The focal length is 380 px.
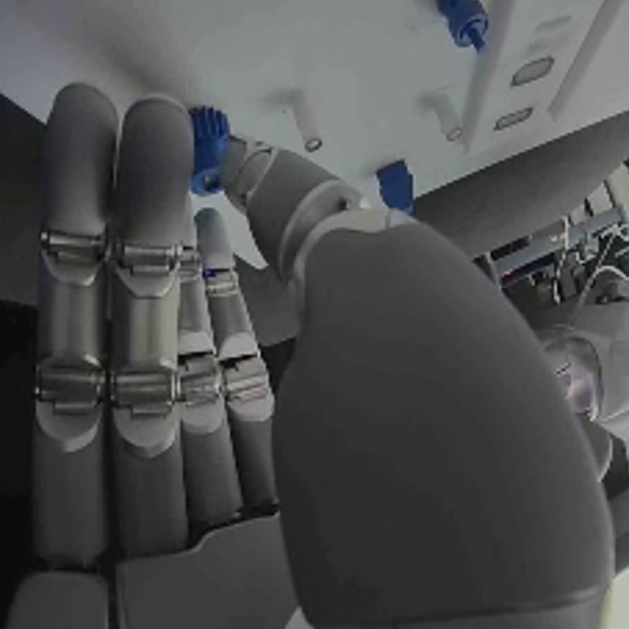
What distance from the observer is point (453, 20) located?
105mm

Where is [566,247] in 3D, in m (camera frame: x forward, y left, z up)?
(1.230, -0.965, 0.194)

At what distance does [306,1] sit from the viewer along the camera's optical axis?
0.10 m

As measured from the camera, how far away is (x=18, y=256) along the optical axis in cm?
15.4

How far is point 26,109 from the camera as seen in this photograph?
8.6 cm

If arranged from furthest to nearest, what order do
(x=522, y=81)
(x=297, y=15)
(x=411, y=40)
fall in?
(x=522, y=81) > (x=411, y=40) > (x=297, y=15)

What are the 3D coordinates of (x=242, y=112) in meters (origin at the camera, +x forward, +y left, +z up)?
(0.130, 0.027, 0.061)

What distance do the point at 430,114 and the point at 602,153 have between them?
1.011 ft

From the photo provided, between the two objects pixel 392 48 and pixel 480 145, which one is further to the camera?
pixel 480 145

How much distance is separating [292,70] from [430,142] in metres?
0.11

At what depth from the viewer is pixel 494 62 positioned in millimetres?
135

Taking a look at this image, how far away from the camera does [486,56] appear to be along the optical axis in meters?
0.14

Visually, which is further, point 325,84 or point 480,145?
point 480,145

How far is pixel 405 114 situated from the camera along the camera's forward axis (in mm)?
167

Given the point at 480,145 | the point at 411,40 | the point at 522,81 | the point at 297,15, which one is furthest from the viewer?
the point at 480,145

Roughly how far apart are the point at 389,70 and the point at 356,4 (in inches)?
1.51

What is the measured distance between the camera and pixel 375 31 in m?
0.12

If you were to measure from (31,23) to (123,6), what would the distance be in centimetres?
2.5

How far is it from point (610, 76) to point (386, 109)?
155mm

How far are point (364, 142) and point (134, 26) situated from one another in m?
0.12

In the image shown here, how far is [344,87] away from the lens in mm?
137

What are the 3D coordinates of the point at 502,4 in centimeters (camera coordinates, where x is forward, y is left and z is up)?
(10.9, -7.0, 9.1)

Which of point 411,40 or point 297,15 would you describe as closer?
point 297,15
